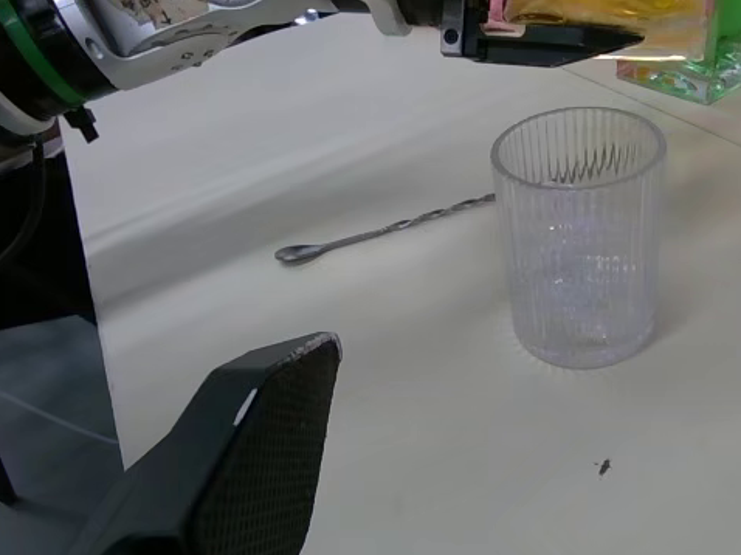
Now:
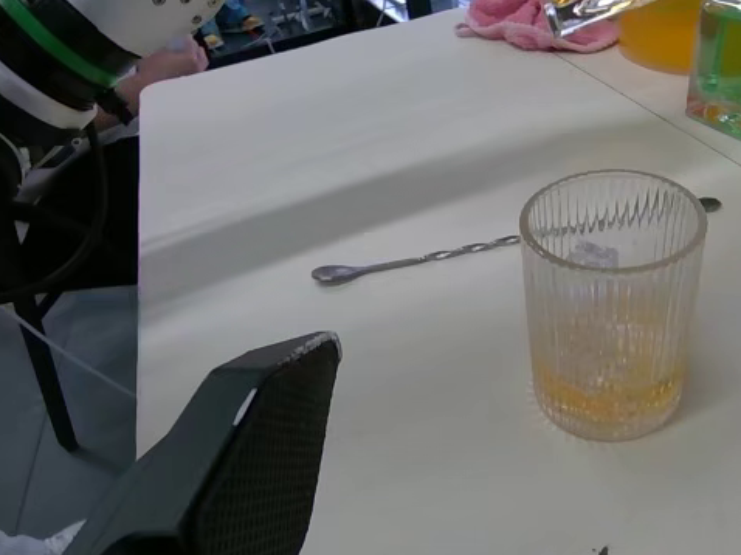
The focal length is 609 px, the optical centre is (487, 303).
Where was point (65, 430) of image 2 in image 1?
[2, 480]
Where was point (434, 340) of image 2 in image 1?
[410, 302]
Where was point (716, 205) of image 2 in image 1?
hidden
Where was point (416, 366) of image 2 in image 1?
[396, 328]
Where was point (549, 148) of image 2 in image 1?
[492, 118]
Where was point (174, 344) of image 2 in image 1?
[142, 339]
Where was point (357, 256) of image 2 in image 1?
[318, 235]
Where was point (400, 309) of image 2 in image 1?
[371, 278]
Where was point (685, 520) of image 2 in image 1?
[675, 427]
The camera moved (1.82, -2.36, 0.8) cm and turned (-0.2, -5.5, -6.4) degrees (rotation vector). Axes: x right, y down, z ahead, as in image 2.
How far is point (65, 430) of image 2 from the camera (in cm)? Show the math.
Same point in image 1: (2, 480)
Lens distortion: too large to triangulate
Estimated depth ~ 122.8 cm
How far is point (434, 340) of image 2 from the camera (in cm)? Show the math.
Same point in image 1: (410, 302)
Lens distortion: small
Without the rotation = (410, 302) rotated by (0.2, 5.5, 6.4) degrees = (469, 295)
Shift in y = 295 - 340 = -45 px
Pixels from centre = 295 - 303 = -8 px
Depth = (focal length * move down - pixels from centre * move ahead) / shift = (609 * (-2.36) - (-8) * 0.8) / (-45) = (-1437.24 - (-6.4)) / (-45) = -1430.84 / (-45) = 31.8 cm
